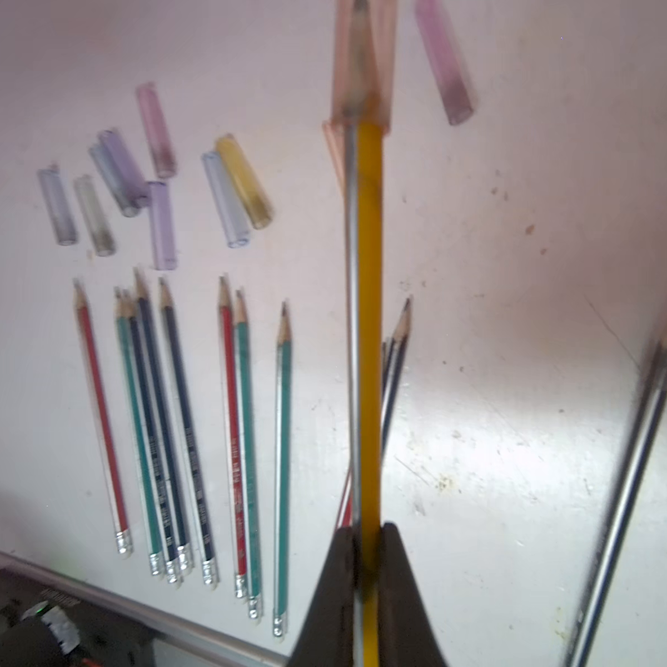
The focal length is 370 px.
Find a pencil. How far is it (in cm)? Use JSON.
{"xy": [123, 540], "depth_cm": 26.8}
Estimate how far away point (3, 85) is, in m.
0.267
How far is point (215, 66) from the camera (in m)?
0.200
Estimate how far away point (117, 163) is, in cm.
23.3
